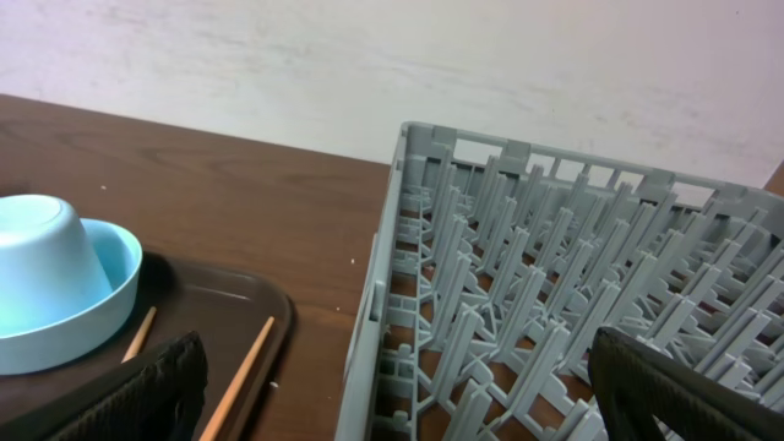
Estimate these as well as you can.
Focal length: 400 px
Input: With zero at the image's left edge, would a horizontal ruler reading at the cup at x=53, y=276 exceed one at the chopstick at x=218, y=417?
Output: no
Input: For an arm entering from the right edge of the camera's view, which of the cup at x=53, y=276 or the chopstick at x=218, y=417 is first in line?
Output: the chopstick
Input: Rotating the picture 90 degrees counterclockwise, which would sit farther right, the cup at x=53, y=276 or the chopstick at x=218, y=417?
Output: the chopstick
